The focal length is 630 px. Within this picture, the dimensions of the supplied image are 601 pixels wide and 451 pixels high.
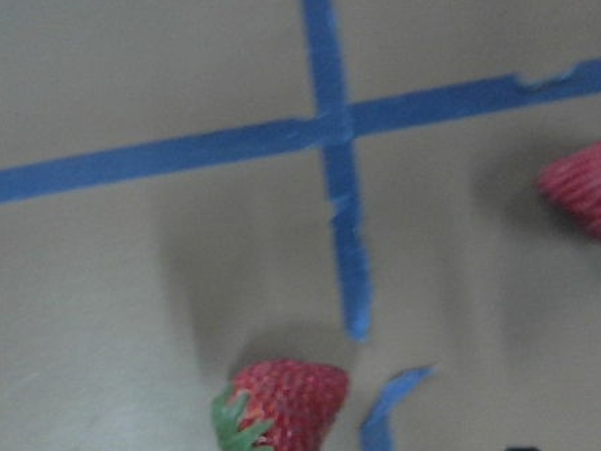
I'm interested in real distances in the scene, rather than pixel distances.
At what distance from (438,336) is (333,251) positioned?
0.040m

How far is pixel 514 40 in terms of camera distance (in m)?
0.189

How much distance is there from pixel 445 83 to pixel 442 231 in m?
0.043

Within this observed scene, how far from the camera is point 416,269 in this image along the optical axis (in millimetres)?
188

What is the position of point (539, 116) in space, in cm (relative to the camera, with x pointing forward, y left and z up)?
(19.0, -6.9, 3.2)

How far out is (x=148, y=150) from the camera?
7.30 inches

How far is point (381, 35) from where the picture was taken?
0.188m

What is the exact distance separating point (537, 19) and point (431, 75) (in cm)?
3.4

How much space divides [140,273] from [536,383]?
12.2 centimetres

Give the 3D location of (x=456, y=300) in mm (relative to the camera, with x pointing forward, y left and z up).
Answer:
(189, -46, -22)

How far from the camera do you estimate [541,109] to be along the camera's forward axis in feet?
0.623

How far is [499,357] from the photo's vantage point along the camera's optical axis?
0.190 metres

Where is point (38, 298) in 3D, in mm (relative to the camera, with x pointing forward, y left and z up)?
(185, 79, -22)

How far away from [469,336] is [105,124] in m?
0.125

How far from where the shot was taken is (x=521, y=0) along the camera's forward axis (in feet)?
0.620

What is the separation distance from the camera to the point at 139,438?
186 millimetres

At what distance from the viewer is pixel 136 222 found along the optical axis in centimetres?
18.5

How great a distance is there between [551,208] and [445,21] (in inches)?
2.48
